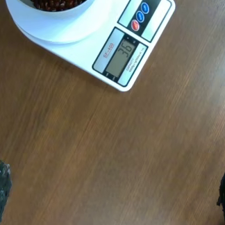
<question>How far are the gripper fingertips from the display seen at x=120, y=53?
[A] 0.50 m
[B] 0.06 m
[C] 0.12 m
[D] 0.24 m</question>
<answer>D</answer>
